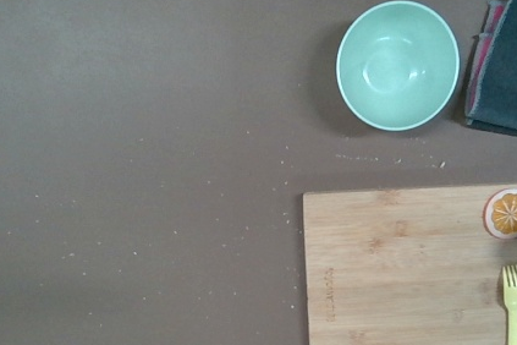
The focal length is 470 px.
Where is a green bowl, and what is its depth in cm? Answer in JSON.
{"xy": [397, 64], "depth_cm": 49.7}
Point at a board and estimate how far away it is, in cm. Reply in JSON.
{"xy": [421, 286], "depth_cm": 55.9}
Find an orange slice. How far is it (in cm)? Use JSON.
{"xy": [507, 214], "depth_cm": 53.4}
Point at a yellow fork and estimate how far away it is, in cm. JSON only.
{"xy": [515, 322], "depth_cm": 56.6}
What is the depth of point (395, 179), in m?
0.540
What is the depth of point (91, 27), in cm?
49.5
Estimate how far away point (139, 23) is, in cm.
49.5
